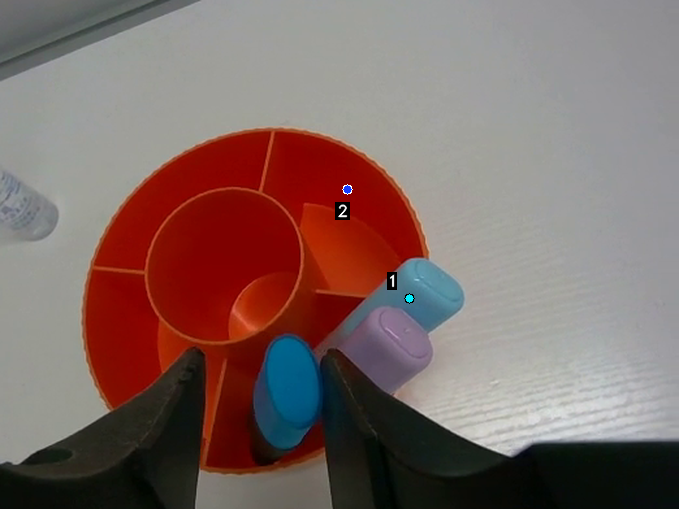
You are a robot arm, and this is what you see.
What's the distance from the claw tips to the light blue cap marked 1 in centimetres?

4.8 centimetres

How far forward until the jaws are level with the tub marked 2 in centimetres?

11.6 centimetres

